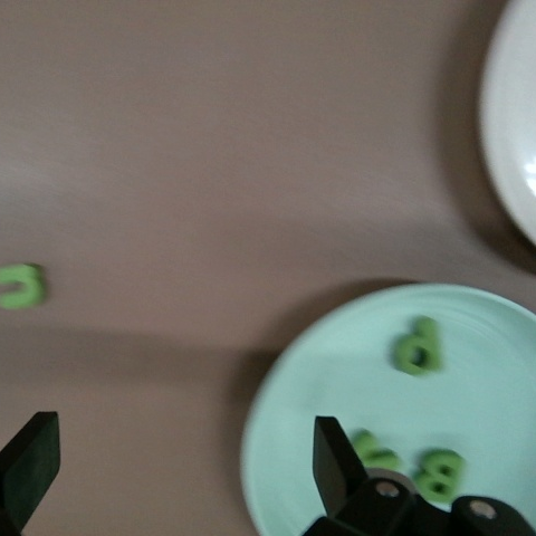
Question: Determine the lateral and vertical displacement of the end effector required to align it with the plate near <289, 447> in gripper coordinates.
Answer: Right by 5.5cm, then down by 4.9cm.

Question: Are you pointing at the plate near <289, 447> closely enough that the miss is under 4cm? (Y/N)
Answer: N.

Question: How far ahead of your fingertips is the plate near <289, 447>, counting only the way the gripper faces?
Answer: 8.7cm.

